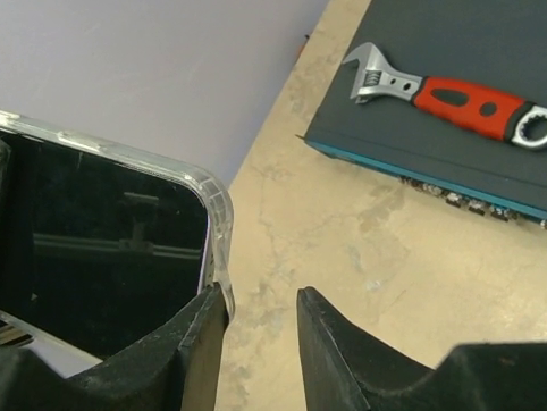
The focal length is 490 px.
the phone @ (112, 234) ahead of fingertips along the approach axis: 0.9 cm
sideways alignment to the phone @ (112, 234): 4.5 cm to the left
